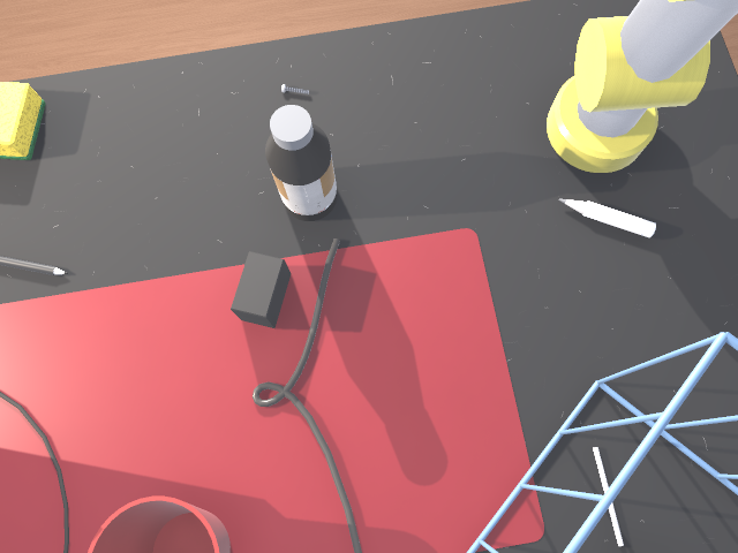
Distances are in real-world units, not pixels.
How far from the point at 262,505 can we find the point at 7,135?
39.4 centimetres

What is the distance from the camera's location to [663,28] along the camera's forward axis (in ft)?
1.330

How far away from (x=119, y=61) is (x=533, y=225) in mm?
1515

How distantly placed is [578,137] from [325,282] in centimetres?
25.4

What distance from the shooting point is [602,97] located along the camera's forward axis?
47.2 cm

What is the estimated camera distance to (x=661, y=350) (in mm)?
529

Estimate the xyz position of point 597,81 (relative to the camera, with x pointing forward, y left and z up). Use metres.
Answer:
(0.475, -0.173, 0.147)

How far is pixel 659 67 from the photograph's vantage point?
17.43 inches

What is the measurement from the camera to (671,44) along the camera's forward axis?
41.4 cm

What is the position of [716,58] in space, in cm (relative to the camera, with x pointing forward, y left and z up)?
(60.9, -33.6, 21.1)

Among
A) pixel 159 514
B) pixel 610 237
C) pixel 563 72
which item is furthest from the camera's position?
pixel 563 72

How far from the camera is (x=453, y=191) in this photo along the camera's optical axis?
57.4cm

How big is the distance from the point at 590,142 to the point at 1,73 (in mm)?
1720

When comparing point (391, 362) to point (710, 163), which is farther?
point (710, 163)

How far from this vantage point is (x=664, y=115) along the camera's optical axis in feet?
1.943

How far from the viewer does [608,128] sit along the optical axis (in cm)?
53.6

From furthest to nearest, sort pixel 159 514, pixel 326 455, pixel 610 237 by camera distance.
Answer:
pixel 610 237 > pixel 326 455 > pixel 159 514

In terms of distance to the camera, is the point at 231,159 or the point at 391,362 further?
the point at 231,159

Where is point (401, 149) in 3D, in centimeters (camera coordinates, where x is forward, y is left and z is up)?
(58.8, -3.1, 11.9)

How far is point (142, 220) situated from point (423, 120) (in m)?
0.276

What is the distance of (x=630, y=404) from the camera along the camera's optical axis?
51.2 centimetres

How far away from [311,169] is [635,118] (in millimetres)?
273
